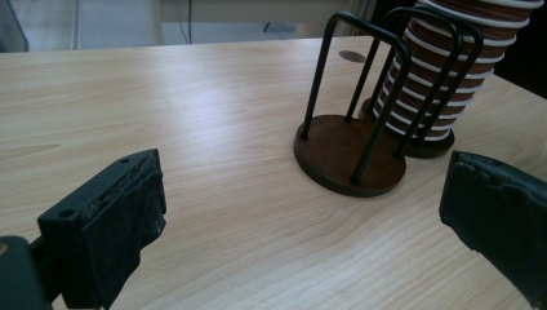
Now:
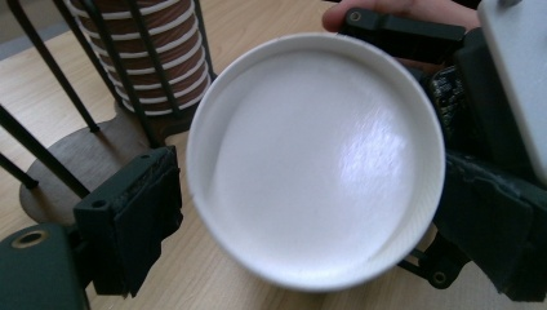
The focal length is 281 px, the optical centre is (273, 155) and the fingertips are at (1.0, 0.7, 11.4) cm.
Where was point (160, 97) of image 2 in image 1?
[409, 120]
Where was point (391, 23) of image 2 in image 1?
out of view
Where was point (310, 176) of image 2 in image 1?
out of view
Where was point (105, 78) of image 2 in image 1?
[379, 82]
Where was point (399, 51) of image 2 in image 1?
out of view
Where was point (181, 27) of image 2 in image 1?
[469, 81]
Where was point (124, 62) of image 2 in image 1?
[406, 81]
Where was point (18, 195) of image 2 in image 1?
[296, 134]
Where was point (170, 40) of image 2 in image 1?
[456, 86]
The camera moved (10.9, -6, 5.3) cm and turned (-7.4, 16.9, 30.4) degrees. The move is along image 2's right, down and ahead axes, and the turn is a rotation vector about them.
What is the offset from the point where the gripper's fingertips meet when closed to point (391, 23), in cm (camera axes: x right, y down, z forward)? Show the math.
Same point in image 1: out of view, so can't triangulate
Estimated depth ≈ 12.7 cm
Right of the camera = (x − centre x) × depth ÷ focal length = (391 − 273) × 12.7 ÷ 281 = 5.3 cm
Down from the camera = (y − centre y) × depth ÷ focal length = (23 − 155) × 12.7 ÷ 281 = -6.0 cm
Offset = (right, down, depth) − fingertips = (5.3, -6.0, 12.7) − (1.0, 0.7, 11.4) = (4.3, -6.7, 1.3) cm
Between the fingers? no
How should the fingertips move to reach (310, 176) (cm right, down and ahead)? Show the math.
Same point in image 1: out of view, so can't triangulate
Estimated depth ≈ 7.9 cm
Right of the camera = (x − centre x) × depth ÷ focal length = (310 − 273) × 7.9 ÷ 281 = 1.0 cm
Down from the camera = (y − centre y) × depth ÷ focal length = (176 − 155) × 7.9 ÷ 281 = 0.6 cm
Offset = (right, down, depth) − fingertips = (1.0, 0.6, 7.9) − (1.0, 0.7, 11.4) = (0.0, -0.1, -3.5) cm
Between the fingers? maybe
